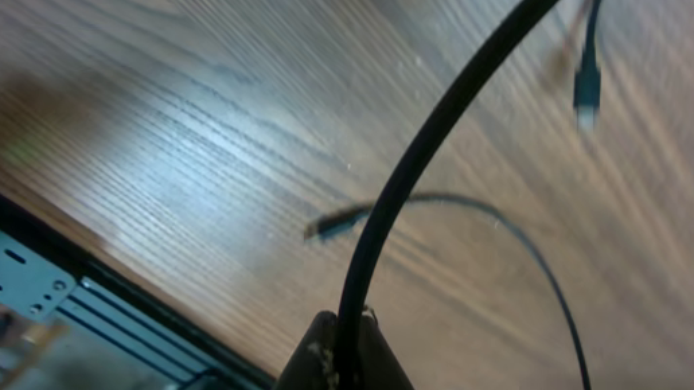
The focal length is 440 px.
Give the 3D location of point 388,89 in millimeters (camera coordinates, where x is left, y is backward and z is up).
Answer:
(-24, -259, 63)

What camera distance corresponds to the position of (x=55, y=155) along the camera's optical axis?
0.979 feet

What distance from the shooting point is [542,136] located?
26.8 cm

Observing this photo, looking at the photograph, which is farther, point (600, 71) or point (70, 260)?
point (70, 260)

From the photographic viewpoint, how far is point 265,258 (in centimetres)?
33.5

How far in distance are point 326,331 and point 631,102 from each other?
0.25m

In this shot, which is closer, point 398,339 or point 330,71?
point 330,71

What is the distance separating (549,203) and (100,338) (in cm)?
37.4

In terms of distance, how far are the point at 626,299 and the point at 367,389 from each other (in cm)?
34.7

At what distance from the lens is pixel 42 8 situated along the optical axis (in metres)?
0.25

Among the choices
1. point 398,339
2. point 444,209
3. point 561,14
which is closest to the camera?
point 561,14

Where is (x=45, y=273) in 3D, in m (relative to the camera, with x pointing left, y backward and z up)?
(0.223, -0.323, -0.058)

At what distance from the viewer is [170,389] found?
15.71 inches

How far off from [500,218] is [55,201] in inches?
12.62

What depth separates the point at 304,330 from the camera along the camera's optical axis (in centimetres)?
37.4

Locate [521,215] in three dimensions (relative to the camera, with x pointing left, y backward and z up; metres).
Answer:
(-0.120, -0.300, -0.014)

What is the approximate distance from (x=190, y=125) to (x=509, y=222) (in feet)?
0.73

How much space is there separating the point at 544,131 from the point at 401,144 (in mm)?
87

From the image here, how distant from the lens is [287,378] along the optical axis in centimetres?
6.6

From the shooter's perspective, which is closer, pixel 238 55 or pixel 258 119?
pixel 238 55

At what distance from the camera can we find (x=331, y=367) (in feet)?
0.24

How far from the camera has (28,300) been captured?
336 mm

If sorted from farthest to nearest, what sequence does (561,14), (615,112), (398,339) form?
(398,339) → (615,112) → (561,14)
